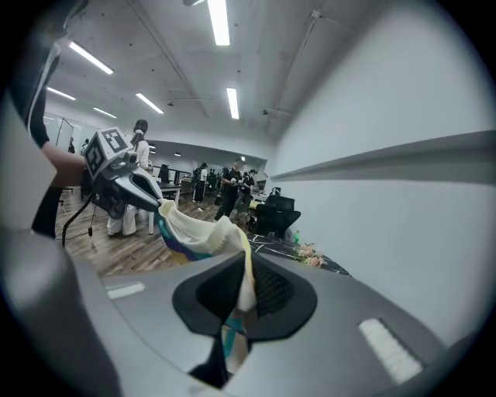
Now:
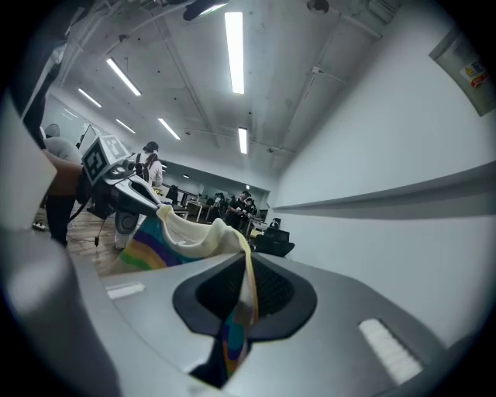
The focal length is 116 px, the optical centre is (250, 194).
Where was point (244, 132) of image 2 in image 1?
[234, 94]
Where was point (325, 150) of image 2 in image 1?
[332, 104]
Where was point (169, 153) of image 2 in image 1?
[155, 131]
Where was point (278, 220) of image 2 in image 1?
[278, 189]
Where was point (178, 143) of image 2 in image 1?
[162, 117]
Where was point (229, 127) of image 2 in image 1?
[217, 91]
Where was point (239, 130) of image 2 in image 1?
[228, 92]
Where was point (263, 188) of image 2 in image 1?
[259, 156]
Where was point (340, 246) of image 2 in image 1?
[357, 213]
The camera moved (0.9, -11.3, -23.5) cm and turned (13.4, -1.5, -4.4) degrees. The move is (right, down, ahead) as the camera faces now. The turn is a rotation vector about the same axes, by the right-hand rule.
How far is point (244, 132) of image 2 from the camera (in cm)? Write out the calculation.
In image 1: (234, 94)
Lens distortion: too large to triangulate
Estimated depth ≈ 264.2 cm
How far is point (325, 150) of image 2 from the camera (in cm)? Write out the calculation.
In image 1: (332, 104)
Lens distortion: too large to triangulate
Estimated depth ≈ 144.3 cm
